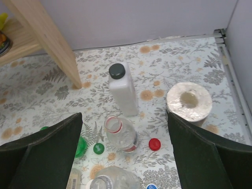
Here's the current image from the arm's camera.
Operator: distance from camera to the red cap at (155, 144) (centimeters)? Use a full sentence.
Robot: Measured from the camera, the red cap at (155, 144) is 40.8 centimeters away.
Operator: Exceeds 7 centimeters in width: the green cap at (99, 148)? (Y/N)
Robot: N.
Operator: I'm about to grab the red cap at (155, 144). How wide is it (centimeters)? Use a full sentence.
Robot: In reality, the red cap at (155, 144) is 3.2 centimeters wide.
